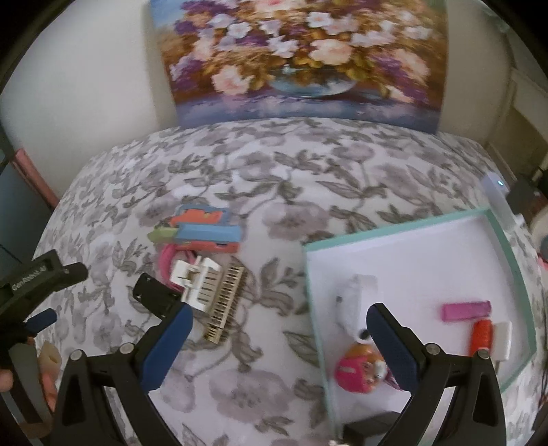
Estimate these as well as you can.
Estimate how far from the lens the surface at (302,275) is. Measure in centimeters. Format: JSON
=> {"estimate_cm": 21.1}
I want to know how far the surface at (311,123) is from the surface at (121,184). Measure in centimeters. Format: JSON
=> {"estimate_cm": 41.6}
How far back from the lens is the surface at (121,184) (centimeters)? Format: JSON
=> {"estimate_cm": 35.2}
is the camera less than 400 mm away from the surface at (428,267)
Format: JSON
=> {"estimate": true}
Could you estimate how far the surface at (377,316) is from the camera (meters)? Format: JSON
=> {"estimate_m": 0.093}
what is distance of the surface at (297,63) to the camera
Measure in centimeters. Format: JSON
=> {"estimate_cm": 28.5}
